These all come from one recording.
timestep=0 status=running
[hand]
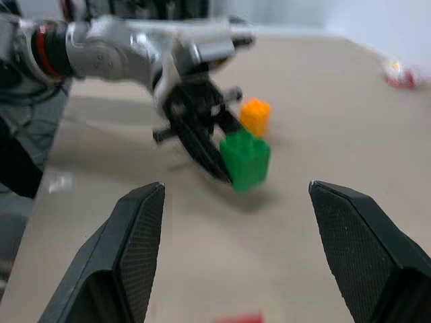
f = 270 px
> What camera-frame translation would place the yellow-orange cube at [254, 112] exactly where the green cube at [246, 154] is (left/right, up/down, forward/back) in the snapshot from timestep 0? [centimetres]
left 2.4 cm / down 5.5 cm / back 9.8 cm
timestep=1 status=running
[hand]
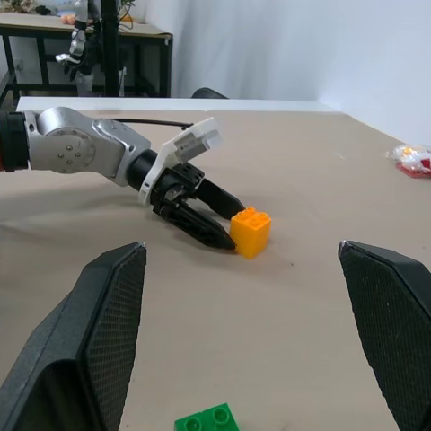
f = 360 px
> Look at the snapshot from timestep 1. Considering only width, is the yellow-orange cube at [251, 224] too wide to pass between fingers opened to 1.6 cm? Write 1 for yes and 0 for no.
1
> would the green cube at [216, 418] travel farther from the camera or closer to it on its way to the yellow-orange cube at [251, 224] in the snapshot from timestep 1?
farther
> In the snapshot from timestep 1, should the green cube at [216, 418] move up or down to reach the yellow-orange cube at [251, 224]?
up
